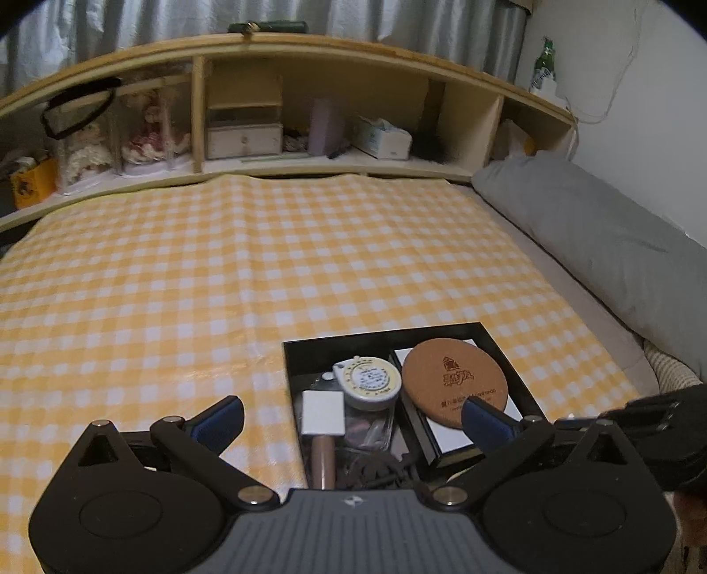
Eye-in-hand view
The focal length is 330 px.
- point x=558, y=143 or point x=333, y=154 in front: Point x=333, y=154.
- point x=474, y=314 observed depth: 16.7 in.
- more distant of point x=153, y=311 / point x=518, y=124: Point x=518, y=124.
